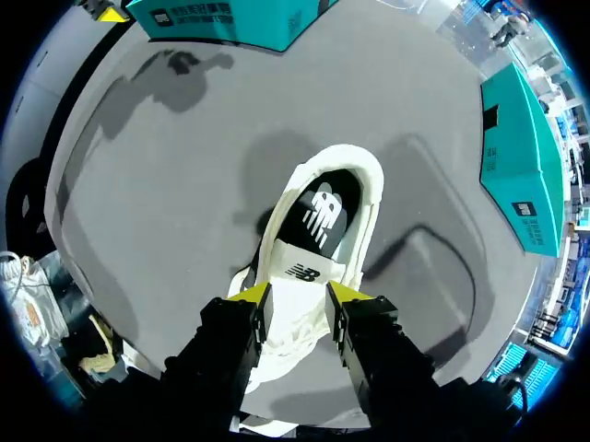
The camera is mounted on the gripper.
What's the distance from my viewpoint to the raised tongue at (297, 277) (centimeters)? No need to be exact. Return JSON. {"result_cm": 14}
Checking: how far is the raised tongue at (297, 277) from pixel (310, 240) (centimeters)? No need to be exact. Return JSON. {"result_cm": 6}
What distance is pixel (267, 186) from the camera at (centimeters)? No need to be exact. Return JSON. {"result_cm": 23}
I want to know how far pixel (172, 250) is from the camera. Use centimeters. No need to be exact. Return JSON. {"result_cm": 22}
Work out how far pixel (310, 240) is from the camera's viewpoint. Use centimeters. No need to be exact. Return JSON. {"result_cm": 19}
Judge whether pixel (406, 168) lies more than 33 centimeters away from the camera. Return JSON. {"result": false}
